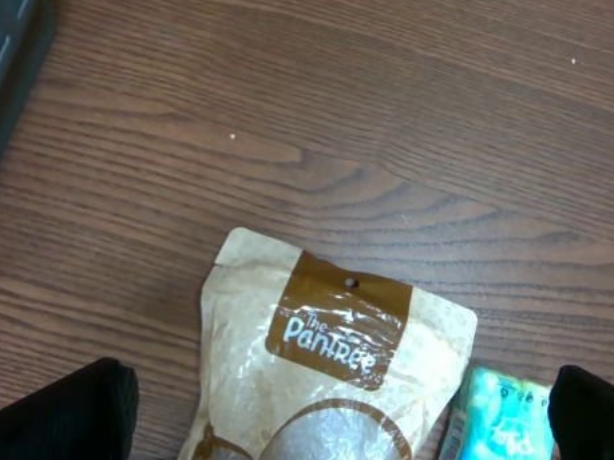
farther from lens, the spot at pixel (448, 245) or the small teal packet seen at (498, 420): The spot at pixel (448, 245).
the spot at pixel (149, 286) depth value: 26 cm.
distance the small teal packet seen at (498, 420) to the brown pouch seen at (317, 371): 10 cm.
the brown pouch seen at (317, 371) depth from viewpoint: 23 cm.
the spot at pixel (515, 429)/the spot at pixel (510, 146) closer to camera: The spot at pixel (515, 429).
